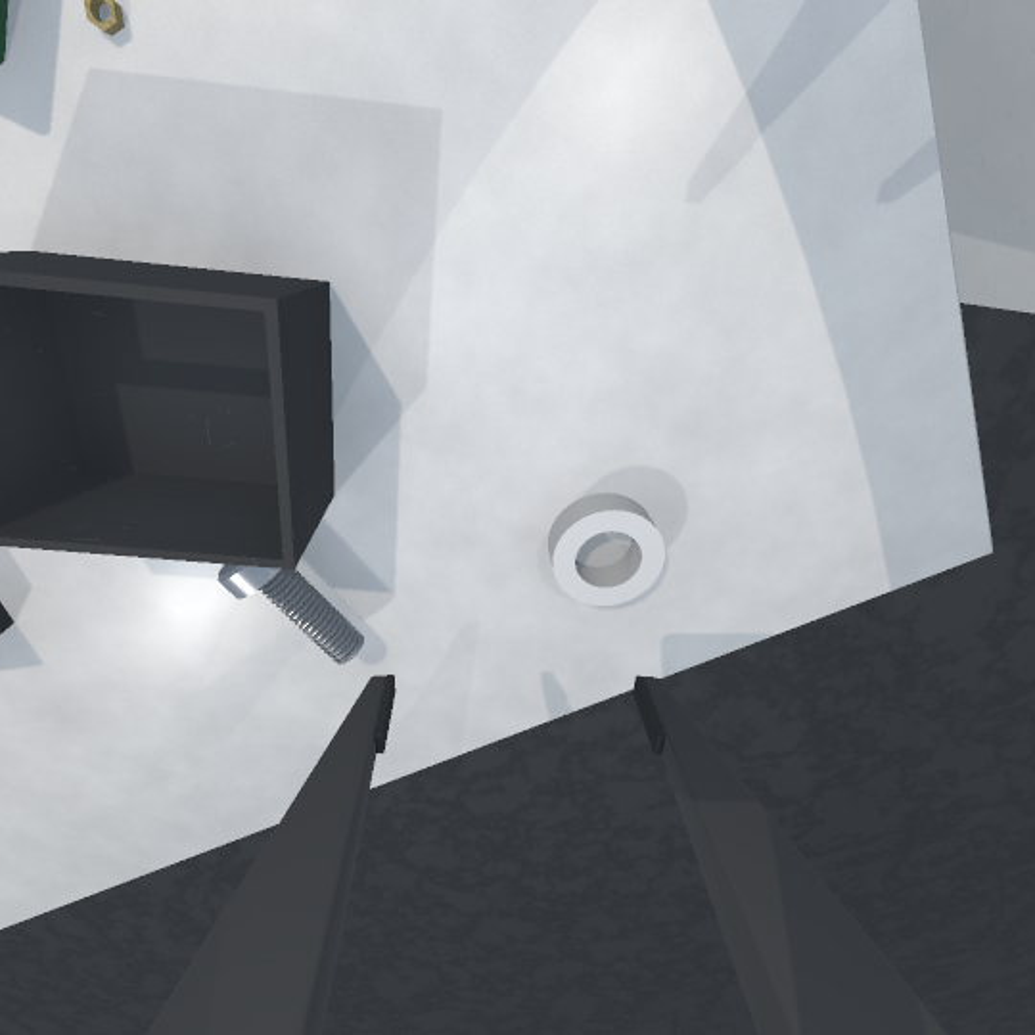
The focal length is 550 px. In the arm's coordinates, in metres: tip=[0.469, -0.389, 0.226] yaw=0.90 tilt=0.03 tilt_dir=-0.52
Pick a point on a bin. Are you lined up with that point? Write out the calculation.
Bin: at (121, 401)
Going straight down, the gripper lands at: (496, 473)
Offset right in the picture ~ -0.169 m
Offset up in the picture ~ 0.036 m
Picture right, in the arm's axes = (cos(yaw), sin(yaw)) = (cos(0.90), sin(0.90)) = (0.622, 0.783)
Picture up, in the arm's axes = (-sin(yaw), cos(yaw)) = (-0.783, 0.622)
Move = offset right * picture right + offset up * picture up = -0.169 * (0.622, 0.783) + 0.036 * (-0.783, 0.622) = (-0.133, -0.110) m
Goal = tip + move = (0.469, -0.389) + (-0.133, -0.110) = (0.336, -0.499) m
Distance to move = sqrt((-0.133)**2 + (-0.110)**2) = 0.173 m
Lined up (within 0.02 m)? 0.173 >= 0.02, so no
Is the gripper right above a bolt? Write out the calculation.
Bolt: at (298, 606)
Going straight down, the gripper lands at: (496, 473)
Offset right in the picture ~ -0.097 m
Offset up in the picture ~ -0.059 m
Picture right, in the arm's axes = (cos(yaw), sin(yaw)) = (cos(0.90), sin(0.90)) = (0.622, 0.783)
Picture up, in the arm's axes = (-sin(yaw), cos(yaw)) = (-0.783, 0.622)
Move = offset right * picture right + offset up * picture up = -0.097 * (0.622, 0.783) + (-0.059) * (-0.783, 0.622) = (-0.014, -0.113) m
Goal = tip + move = (0.469, -0.389) + (-0.014, -0.113) = (0.455, -0.502) m
Distance to move = sqrt((-0.014)**2 + (-0.113)**2) = 0.114 m
Lined up (within 0.02 m)? 0.114 >= 0.02, so no
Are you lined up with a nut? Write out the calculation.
Nut: at (114, 16)
Going straight down, the gripper lands at: (496, 473)
Offset right in the picture ~ -0.132 m
Offset up in the picture ~ 0.167 m
Picture right, in the arm's axes = (cos(yaw), sin(yaw)) = (cos(0.90), sin(0.90)) = (0.622, 0.783)
Picture up, in the arm's axes = (-sin(yaw), cos(yaw)) = (-0.783, 0.622)
Move = offset right * picture right + offset up * picture up = -0.132 * (0.622, 0.783) + 0.167 * (-0.783, 0.622) = (-0.213, 0.001) m
Goal = tip + move = (0.469, -0.389) + (-0.213, 0.001) = (0.256, -0.388) m
Distance to move = sqrt((-0.213)**2 + 0.001**2) = 0.213 m
Lined up (within 0.02 m)? 0.213 >= 0.02, so no
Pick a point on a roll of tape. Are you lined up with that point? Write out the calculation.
Roll of tape: at (618, 574)
Going straight down, the gripper lands at: (496, 473)
Offset right in the picture ~ 0.062 m
Offset up in the picture ~ -0.051 m
Picture right, in the arm's axes = (cos(yaw), sin(yaw)) = (cos(0.90), sin(0.90)) = (0.622, 0.783)
Picture up, in the arm's axes = (-sin(yaw), cos(yaw)) = (-0.783, 0.622)
Move = offset right * picture right + offset up * picture up = 0.062 * (0.622, 0.783) + (-0.051) * (-0.783, 0.622) = (0.078, 0.017) m
Goal = tip + move = (0.469, -0.389) + (0.078, 0.017) = (0.547, -0.372) m
Distance to move = sqrt(0.078**2 + 0.017**2) = 0.080 m
Lined up (within 0.02 m)? 0.080 >= 0.02, so no
